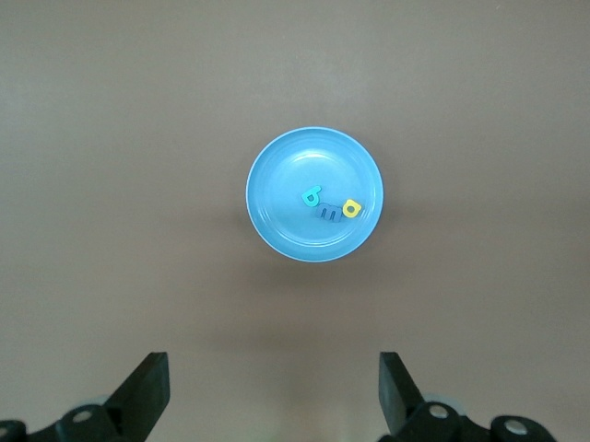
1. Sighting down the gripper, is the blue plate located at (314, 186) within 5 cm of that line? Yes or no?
no
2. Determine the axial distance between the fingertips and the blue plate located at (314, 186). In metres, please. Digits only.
0.370
